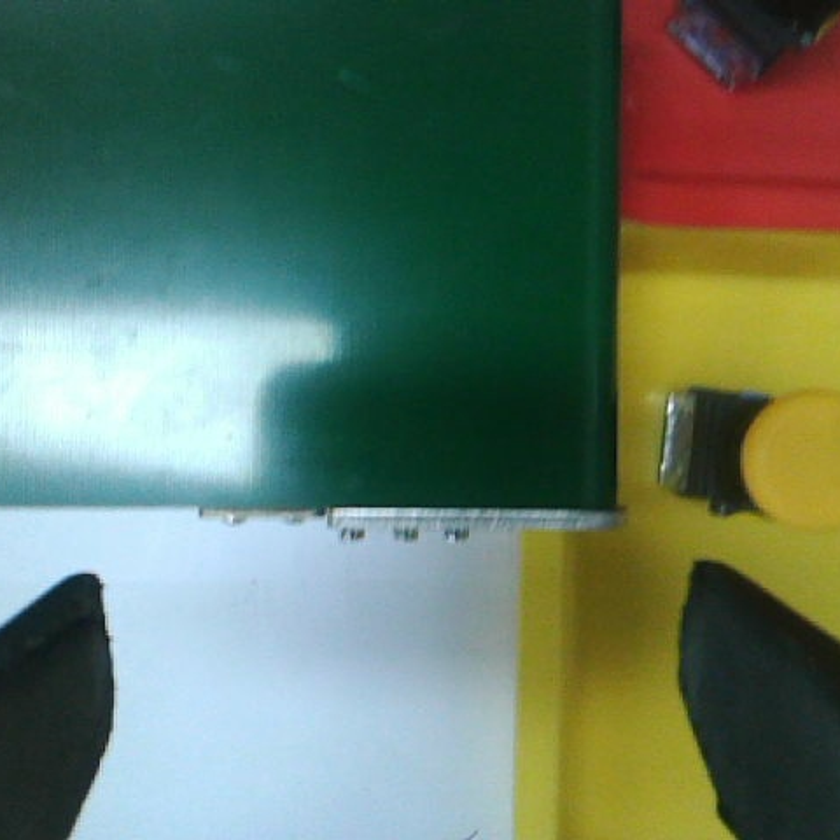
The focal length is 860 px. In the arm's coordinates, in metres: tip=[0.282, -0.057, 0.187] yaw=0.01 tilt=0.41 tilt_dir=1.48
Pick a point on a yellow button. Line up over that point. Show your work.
Yellow button: at (812, 450)
Going straight down, the gripper lands at: (394, 543)
Gap right in the image ≈ 0.107 m
Gap up in the image ≈ 0.022 m
Image right, in the arm's axes = (cos(yaw), sin(yaw)) = (cos(0.01), sin(0.01)) = (1.000, 0.010)
Image up, in the arm's axes = (-sin(yaw), cos(yaw)) = (-0.010, 1.000)
Move = gap right × image right + gap up × image up = 0.107 × (1.000, 0.010) + 0.022 × (-0.010, 1.000) = (0.107, 0.023) m
Target = tip + move = (0.282, -0.057) + (0.107, 0.023) = (0.389, -0.034) m
Distance to move = √(0.107² + 0.023²) = 0.109 m
Lined up before the move (within 0.02 m)? 0.109 ≥ 0.02, so no
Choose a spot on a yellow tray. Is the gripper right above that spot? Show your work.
Yellow tray: at (777, 314)
Going straight down, the gripper lands at: (394, 543)
Gap right in the image ≈ 0.135 m
Gap up in the image ≈ 0.068 m
Image right, in the arm's axes = (cos(yaw), sin(yaw)) = (cos(0.01), sin(0.01)) = (1.000, 0.010)
Image up, in the arm's axes = (-sin(yaw), cos(yaw)) = (-0.010, 1.000)
Move = gap right × image right + gap up × image up = 0.135 × (1.000, 0.010) + 0.068 × (-0.010, 1.000) = (0.134, 0.069) m
Target = tip + move = (0.282, -0.057) + (0.134, 0.069) = (0.416, 0.012) m
Distance to move = √(0.134² + 0.069²) = 0.151 m
Lined up (within 0.02 m)? 0.151 ≥ 0.02, so no
